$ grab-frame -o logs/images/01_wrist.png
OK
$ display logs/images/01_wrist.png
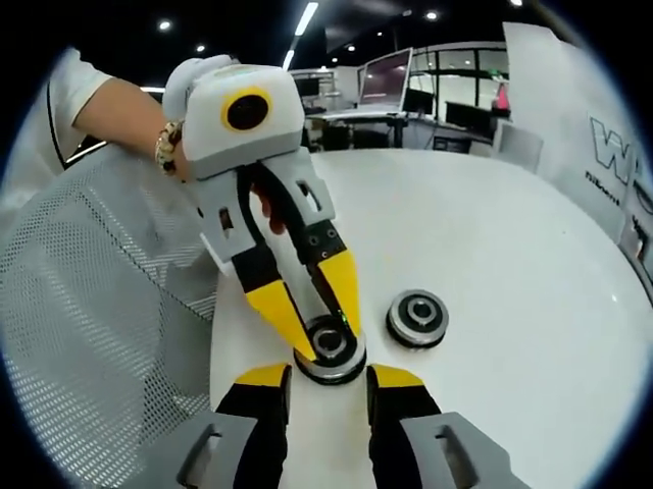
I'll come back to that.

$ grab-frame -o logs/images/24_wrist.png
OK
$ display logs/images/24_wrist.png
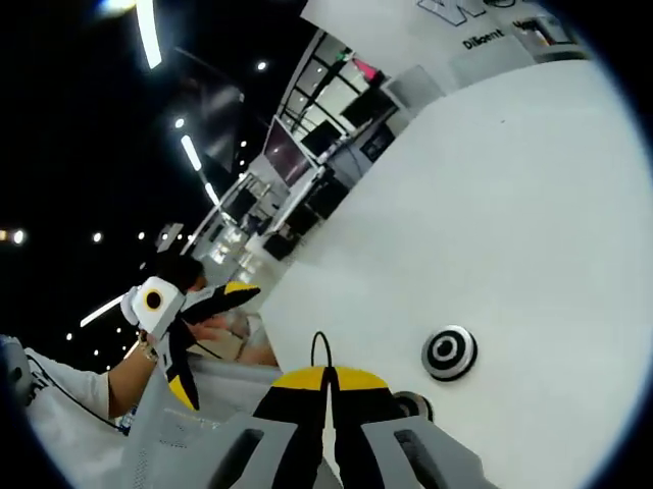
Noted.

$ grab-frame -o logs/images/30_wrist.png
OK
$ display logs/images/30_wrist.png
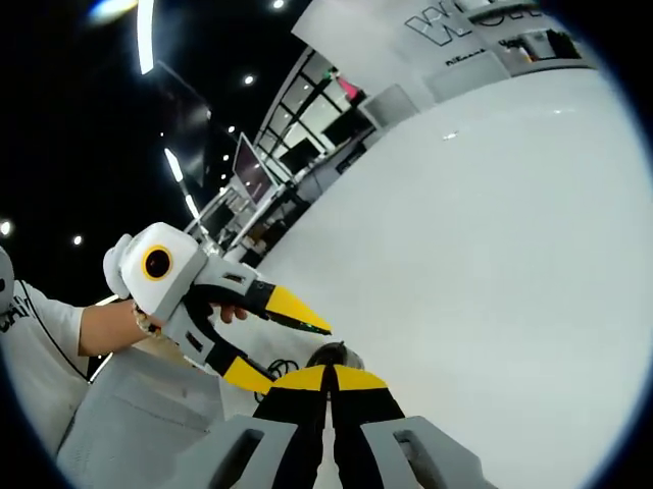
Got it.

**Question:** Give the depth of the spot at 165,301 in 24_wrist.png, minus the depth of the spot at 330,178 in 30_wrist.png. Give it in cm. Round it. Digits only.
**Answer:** -192

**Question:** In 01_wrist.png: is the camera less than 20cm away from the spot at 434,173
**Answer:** no

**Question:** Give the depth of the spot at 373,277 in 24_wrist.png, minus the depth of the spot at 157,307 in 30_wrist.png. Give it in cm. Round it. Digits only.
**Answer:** 16

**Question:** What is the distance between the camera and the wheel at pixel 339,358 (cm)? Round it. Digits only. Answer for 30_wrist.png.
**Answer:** 13

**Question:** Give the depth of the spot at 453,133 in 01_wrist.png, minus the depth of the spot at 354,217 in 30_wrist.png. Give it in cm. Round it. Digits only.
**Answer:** 121

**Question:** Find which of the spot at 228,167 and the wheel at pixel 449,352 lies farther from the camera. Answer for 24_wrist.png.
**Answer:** spot at 228,167

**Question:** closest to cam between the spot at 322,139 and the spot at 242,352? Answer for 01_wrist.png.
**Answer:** spot at 242,352

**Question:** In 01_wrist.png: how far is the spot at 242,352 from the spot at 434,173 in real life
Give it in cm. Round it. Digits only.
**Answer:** 46

